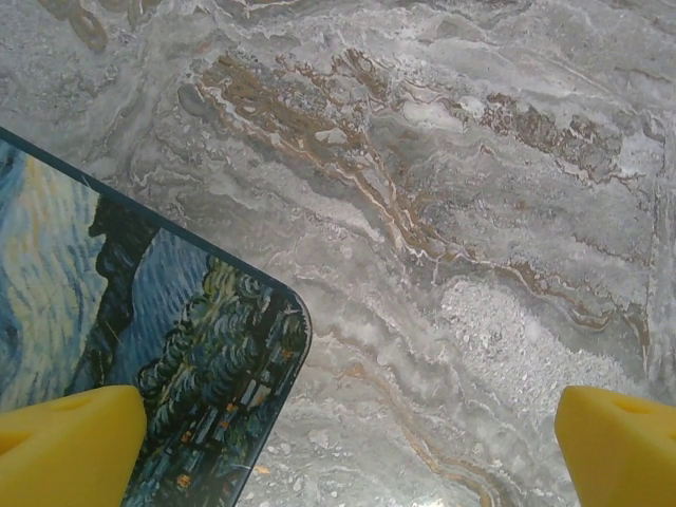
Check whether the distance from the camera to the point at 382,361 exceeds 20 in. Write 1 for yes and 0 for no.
0

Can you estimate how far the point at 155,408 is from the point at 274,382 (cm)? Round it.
Roughly 3 cm in a straight line.

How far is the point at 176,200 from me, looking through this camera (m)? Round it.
0.18 m from the camera.

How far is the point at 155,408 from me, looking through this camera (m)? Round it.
The camera is 0.10 m from the point at 155,408.

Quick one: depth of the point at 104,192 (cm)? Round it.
About 10 cm from the camera.

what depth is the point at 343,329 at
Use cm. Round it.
Somewhere near 20 cm.

